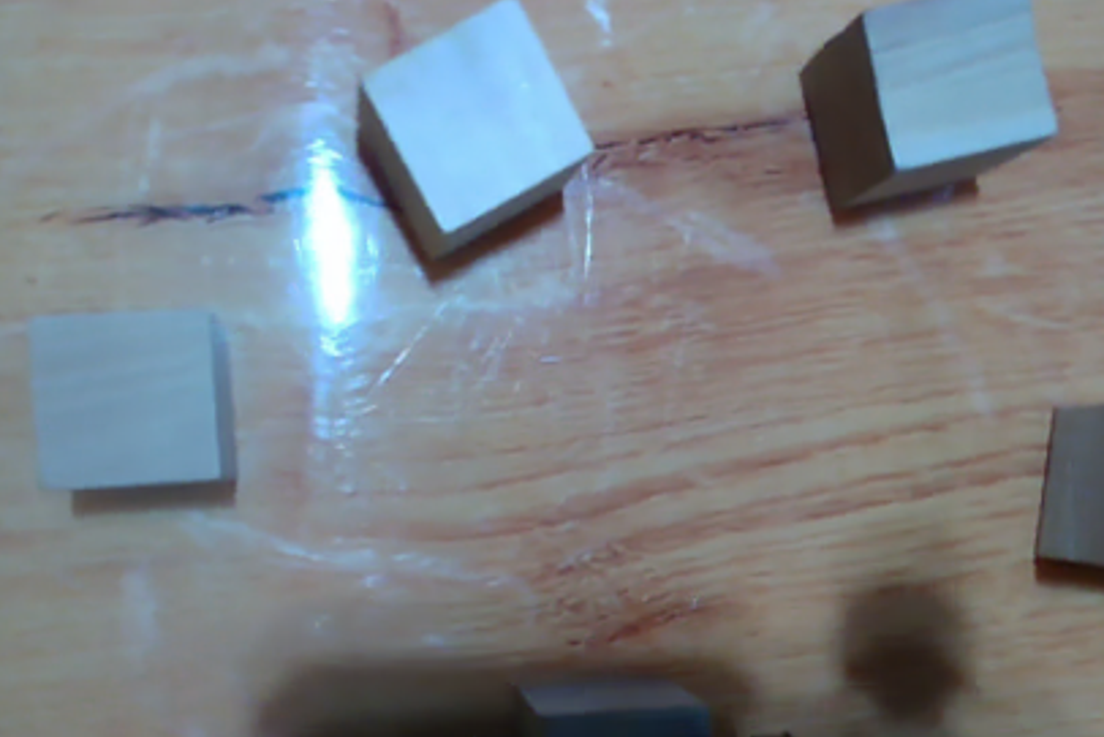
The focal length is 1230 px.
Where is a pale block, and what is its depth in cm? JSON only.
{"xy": [129, 368], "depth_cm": 20.3}
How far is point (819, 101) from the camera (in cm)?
23.4
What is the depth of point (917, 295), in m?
0.243
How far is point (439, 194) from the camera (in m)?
0.207
